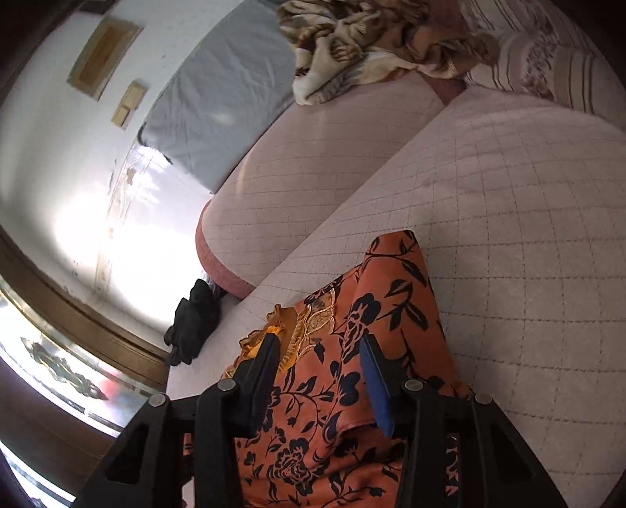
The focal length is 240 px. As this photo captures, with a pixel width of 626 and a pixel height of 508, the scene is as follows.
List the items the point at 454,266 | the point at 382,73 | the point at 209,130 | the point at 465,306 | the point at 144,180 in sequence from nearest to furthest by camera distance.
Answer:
the point at 465,306 → the point at 454,266 → the point at 382,73 → the point at 209,130 → the point at 144,180

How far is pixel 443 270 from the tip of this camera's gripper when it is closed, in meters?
0.144

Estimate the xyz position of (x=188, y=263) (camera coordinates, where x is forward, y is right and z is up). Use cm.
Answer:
(89.2, -52.7, 4.7)

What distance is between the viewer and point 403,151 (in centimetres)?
37.8

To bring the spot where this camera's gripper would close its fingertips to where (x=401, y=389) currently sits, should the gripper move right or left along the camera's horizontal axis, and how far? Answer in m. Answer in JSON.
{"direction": "right", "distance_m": 0.028}

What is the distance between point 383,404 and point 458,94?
1.814 feet

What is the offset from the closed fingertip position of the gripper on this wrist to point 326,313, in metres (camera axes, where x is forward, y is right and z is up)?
(0.157, 0.011, -0.010)

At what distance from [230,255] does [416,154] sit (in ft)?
1.474

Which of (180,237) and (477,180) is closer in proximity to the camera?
(477,180)

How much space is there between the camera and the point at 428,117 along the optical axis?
1.187 feet

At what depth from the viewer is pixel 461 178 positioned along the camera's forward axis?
8.92 inches

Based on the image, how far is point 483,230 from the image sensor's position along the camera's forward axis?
0.181 m

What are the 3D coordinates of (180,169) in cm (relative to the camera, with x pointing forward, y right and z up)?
(55.3, -38.3, 29.9)

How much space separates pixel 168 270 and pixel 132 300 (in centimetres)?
37.3

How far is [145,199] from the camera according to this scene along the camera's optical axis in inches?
27.44

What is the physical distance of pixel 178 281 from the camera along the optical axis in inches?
37.31

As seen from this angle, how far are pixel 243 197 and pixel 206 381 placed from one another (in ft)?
1.386

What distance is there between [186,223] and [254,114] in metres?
0.485

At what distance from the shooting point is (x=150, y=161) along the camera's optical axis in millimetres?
617

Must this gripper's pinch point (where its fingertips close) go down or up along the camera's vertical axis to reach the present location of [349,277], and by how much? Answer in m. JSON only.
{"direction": "up", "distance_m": 0.034}

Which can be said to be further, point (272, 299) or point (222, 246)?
point (222, 246)

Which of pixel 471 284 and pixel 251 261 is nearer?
pixel 471 284

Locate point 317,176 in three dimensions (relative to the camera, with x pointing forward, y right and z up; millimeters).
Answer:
(444, 1, 193)

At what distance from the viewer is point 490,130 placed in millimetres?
214

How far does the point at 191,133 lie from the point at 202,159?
88 millimetres

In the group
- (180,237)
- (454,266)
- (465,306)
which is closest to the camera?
(465,306)

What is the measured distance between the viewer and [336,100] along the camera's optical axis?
1.234 ft
